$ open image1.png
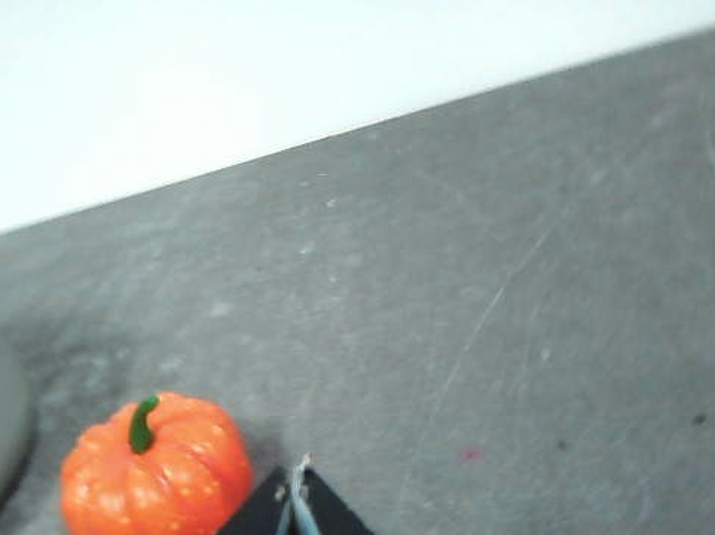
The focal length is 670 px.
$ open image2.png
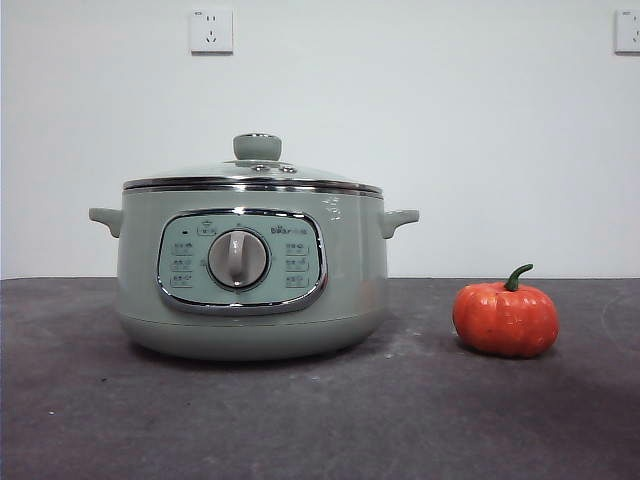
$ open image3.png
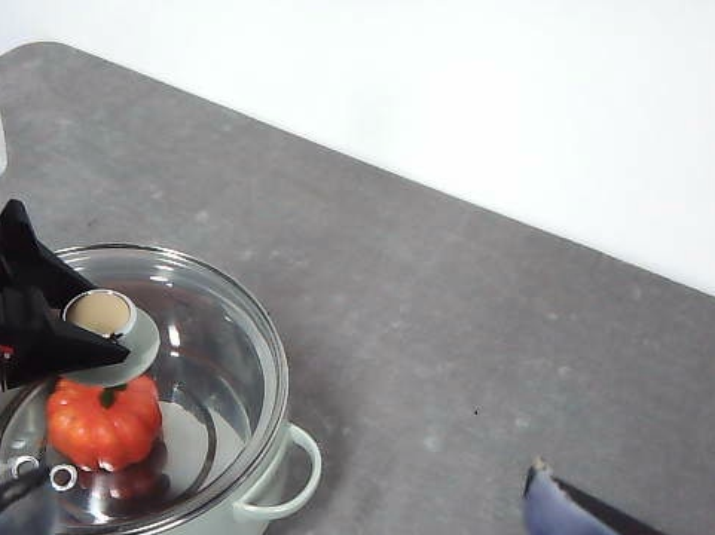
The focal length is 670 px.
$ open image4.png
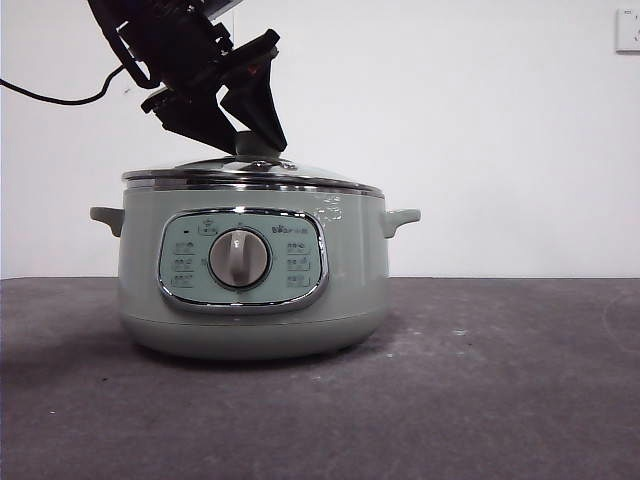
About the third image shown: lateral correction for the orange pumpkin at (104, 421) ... left
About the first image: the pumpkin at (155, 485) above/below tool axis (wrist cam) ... down: 3 in
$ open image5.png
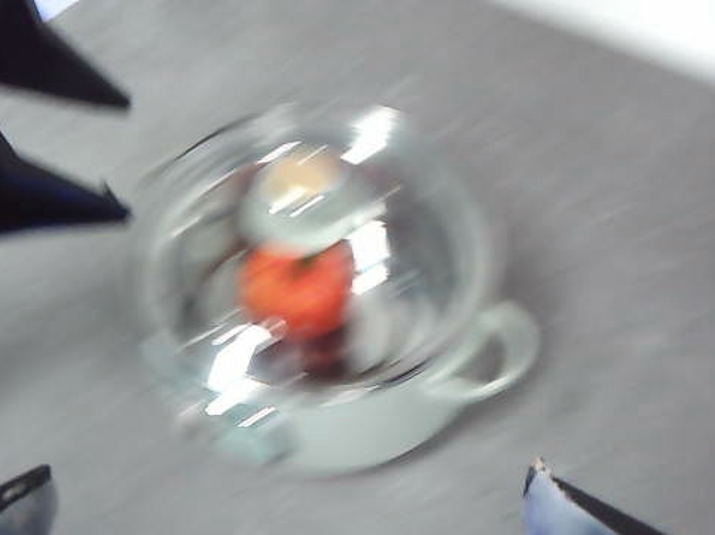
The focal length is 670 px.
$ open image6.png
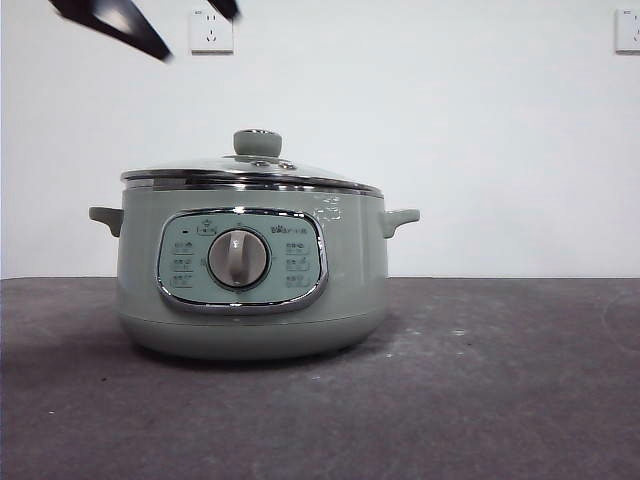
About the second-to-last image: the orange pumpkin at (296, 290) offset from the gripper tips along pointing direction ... 13 in
